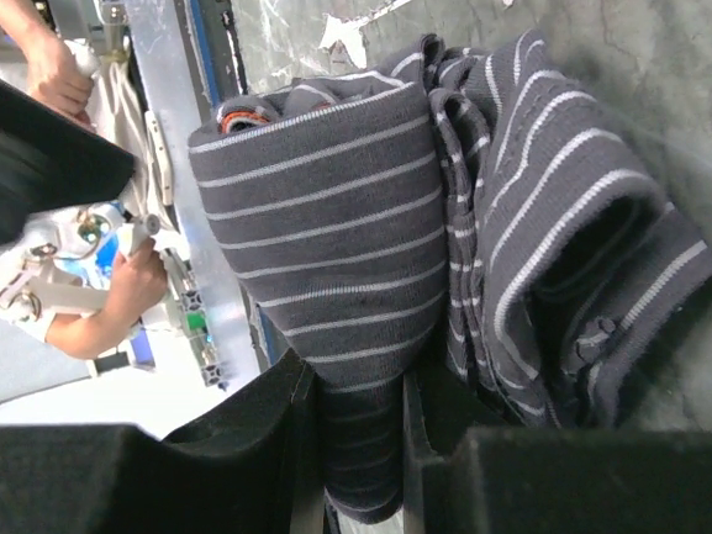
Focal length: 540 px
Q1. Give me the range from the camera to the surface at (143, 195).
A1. 109.8 centimeters

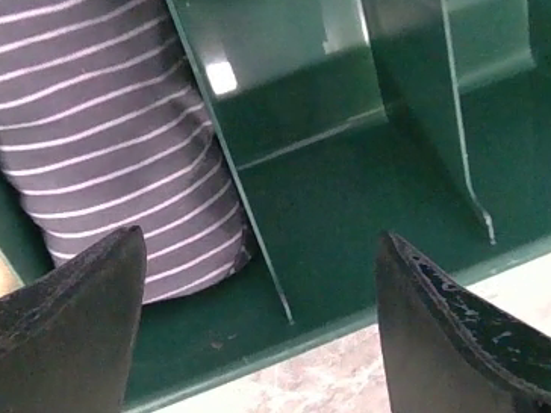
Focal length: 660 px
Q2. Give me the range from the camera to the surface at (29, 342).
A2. 8.5 centimeters

